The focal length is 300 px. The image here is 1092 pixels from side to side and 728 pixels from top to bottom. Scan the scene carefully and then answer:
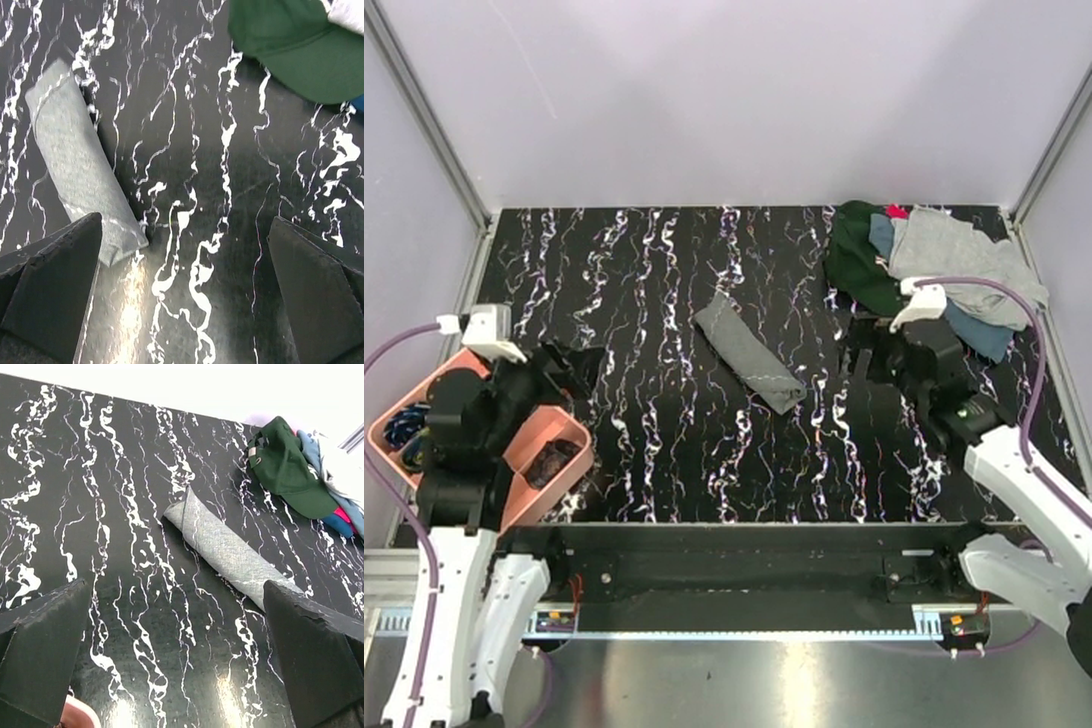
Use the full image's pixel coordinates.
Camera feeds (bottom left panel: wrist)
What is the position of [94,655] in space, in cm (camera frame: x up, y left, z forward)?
(-13.4, 10.7, 36.0)

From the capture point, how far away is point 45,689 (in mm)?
99

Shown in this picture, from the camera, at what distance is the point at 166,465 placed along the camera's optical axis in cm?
58.2

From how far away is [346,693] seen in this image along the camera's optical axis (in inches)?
2.90

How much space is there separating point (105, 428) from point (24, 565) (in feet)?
1.040

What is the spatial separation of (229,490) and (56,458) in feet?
1.091

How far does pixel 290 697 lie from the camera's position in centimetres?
11.2

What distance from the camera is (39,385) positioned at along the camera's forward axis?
0.558m

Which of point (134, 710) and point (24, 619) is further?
point (134, 710)

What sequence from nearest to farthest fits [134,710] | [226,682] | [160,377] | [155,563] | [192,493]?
[134,710] < [226,682] < [155,563] < [192,493] < [160,377]

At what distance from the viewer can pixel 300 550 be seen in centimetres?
60.9

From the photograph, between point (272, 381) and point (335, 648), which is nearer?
point (335, 648)

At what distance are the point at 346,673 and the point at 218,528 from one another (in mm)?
422

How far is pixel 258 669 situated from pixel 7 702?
0.417m

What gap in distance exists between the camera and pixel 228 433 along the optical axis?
28.54 inches

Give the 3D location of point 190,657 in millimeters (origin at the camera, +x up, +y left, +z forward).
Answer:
(-154, -11, 405)

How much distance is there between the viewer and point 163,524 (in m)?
0.504
